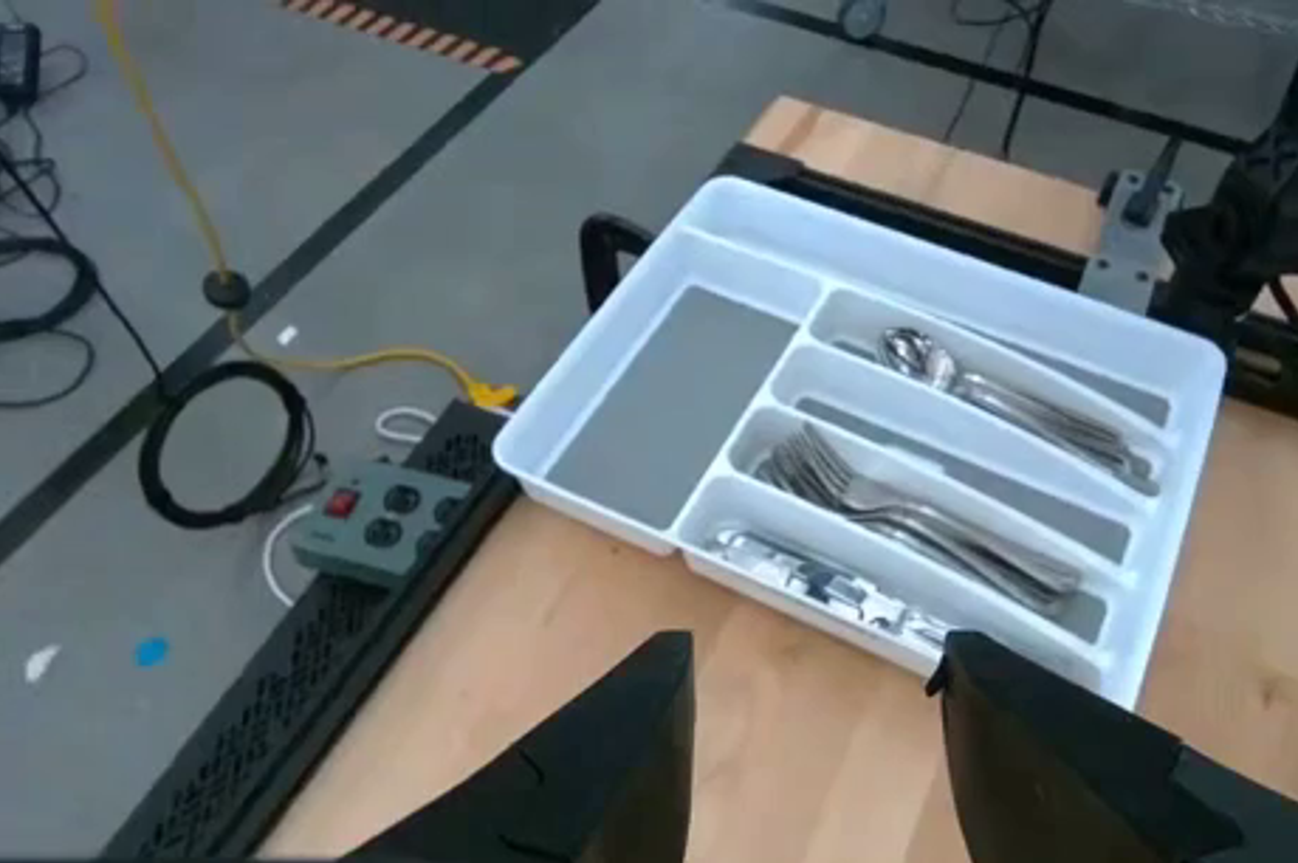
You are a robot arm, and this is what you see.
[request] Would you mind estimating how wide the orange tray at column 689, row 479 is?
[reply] I don't see an orange tray.
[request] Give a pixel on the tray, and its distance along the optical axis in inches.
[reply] column 881, row 449, 22.0 in
